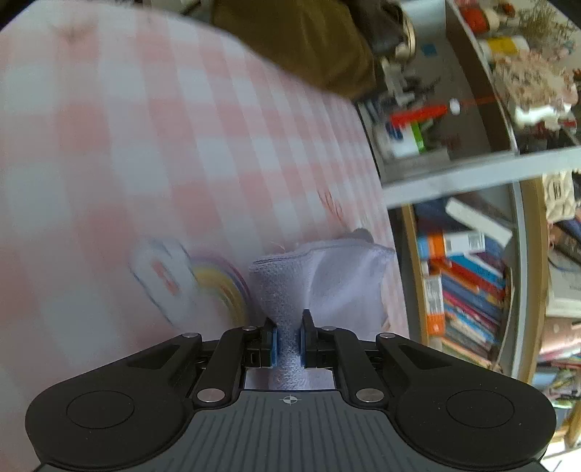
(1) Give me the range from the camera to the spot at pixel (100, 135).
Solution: About 8.1 cm.
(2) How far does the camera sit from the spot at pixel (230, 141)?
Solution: I'd say 14.9 cm.
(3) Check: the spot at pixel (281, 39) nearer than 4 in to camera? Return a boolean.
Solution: false
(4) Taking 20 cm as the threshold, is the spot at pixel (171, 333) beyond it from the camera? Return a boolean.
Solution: false
